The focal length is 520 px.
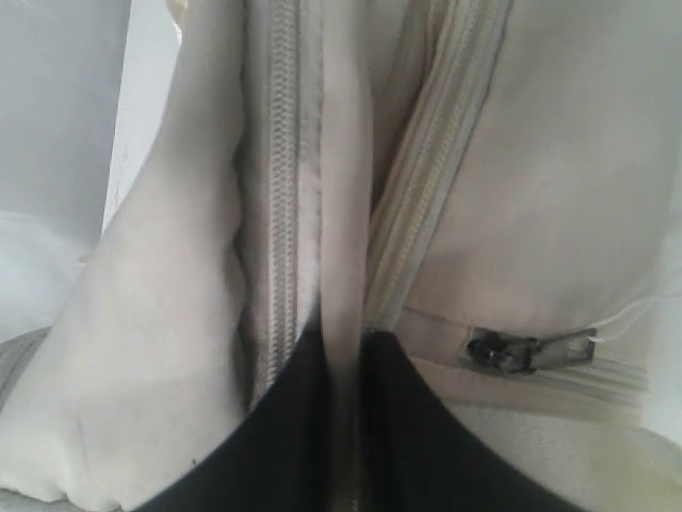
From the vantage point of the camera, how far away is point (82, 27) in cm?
64.3

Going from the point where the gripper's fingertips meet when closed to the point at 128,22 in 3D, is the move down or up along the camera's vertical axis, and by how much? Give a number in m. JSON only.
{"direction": "up", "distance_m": 0.285}

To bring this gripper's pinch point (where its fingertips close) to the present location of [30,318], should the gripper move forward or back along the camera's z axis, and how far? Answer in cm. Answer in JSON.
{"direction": "forward", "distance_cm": 47.5}

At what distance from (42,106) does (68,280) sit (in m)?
0.202

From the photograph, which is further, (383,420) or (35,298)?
(35,298)

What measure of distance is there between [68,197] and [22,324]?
0.151 meters

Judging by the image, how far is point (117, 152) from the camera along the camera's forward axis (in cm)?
59.9

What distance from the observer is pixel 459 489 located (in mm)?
62

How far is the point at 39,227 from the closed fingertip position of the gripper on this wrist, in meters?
0.591

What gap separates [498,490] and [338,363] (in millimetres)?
44

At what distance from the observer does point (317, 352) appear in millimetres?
101

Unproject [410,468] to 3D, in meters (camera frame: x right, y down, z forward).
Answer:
(0.009, 0.030, 0.068)

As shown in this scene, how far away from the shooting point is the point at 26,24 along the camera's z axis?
0.597 m

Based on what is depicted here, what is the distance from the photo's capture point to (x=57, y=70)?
61.9 cm

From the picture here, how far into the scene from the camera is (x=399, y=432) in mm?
76

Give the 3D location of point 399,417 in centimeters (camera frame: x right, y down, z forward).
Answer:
(0.9, 2.8, 7.9)

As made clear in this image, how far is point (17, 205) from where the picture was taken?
58.5cm

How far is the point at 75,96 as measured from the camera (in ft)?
2.074

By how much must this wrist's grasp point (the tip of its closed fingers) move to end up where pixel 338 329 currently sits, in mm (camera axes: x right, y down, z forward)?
(-2, -13, -16)

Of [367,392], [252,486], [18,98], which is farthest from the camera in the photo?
[18,98]

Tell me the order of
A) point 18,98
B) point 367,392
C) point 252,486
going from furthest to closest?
point 18,98 > point 367,392 > point 252,486

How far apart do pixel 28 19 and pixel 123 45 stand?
0.109m

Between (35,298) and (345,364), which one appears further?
(35,298)

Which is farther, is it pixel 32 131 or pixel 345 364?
pixel 32 131

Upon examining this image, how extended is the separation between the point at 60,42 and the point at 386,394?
68.1cm

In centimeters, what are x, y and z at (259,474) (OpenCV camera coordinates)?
(-1.0, 3.1, 6.7)

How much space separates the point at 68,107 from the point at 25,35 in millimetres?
86
